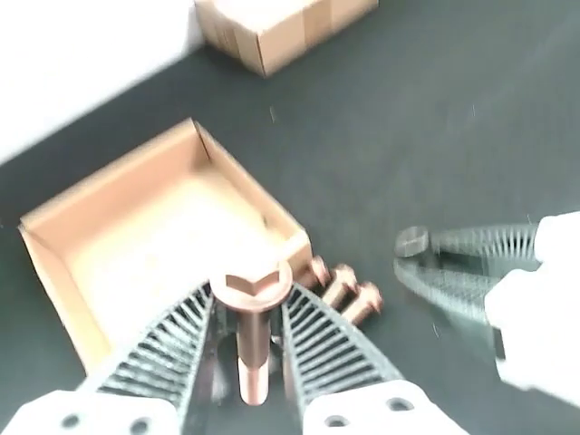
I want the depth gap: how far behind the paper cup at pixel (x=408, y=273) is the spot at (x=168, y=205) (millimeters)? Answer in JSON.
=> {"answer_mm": null}
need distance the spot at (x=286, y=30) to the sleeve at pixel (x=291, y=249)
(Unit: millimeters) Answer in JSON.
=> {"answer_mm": null}
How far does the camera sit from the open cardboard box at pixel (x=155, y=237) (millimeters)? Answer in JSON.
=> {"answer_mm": 335}
